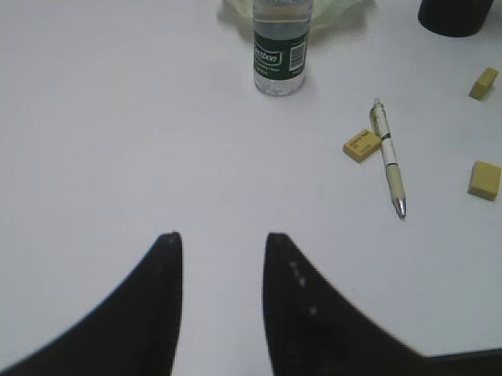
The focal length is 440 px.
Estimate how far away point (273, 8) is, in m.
0.432
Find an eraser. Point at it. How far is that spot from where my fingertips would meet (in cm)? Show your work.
Where the fingertips would meet: at (220, 264), depth ≈ 12.0 cm
Eraser: at (366, 141), depth ≈ 43.8 cm
Ahead = object depth - fingertip depth = 43.8 - 12.0 = 31.8 cm
Right of the fingertips ≈ 14.9 cm
Down from the fingertips ≈ -3.7 cm
Distance = √(ahead² + right² + down²) = √(31.8² + 14.9² + (-3.7)²) = 35.3 cm
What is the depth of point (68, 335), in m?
0.073
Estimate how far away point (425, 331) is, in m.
0.329
